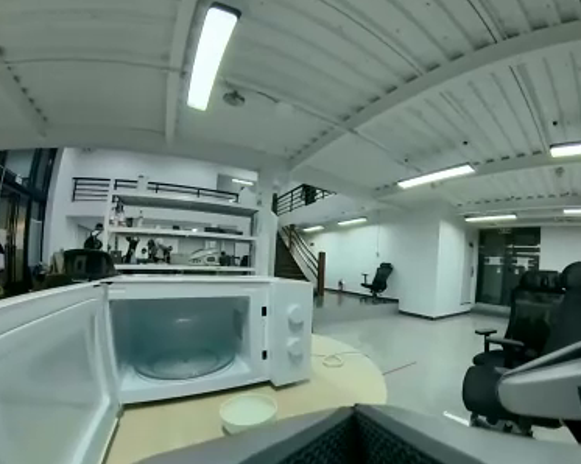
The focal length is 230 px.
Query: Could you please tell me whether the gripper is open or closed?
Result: That isn't clear from this view.
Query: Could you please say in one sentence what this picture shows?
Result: A white microwave with its door open stands on a table behind a pale bowl, in a large, bright indoor space with shelves and office chairs.
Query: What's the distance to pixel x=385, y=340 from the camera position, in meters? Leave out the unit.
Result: 3.07
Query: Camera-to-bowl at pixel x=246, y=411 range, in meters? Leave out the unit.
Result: 0.34
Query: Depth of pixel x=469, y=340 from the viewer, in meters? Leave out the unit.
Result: 2.76
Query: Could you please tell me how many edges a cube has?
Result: Twelve edges
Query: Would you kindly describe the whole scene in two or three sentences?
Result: In the foreground, an empty-looking white microwave with its door open sits on a light-coloured table, with a pale bowl in front of it and dark and grey equipment along the bottom edge of the view. Behind it are shelves holding assorted items, a staircase with railings leading up, and several black office chairs on a pale floor. Long lights hang from a white, ridged ceiling.
